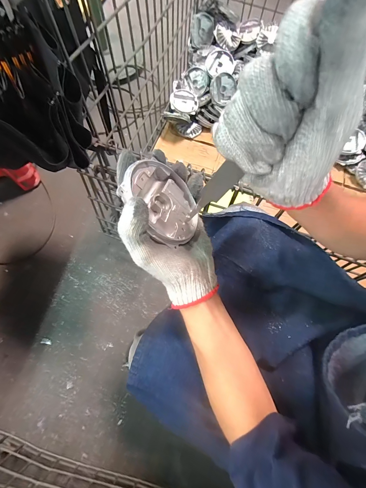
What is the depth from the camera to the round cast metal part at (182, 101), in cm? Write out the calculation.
Edges: (169, 102), (198, 102)
True span across the line of sight ≈ 11.4 cm
Span in pixels = 198 − 169 = 29 px
Focal length ≈ 230 px
Depth = focal length × true span / span in pixels = 230 × 11.4 / 29 = 90.4 cm
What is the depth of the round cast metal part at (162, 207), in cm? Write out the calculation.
Edges: (131, 164), (192, 238)
True span across the line of sight ≈ 11.9 cm
Span in pixels = √((192 − 131)² + (238 − 164)²) = 96 px
Depth = focal length × true span / span in pixels = 230 × 11.9 / 96 = 28.5 cm
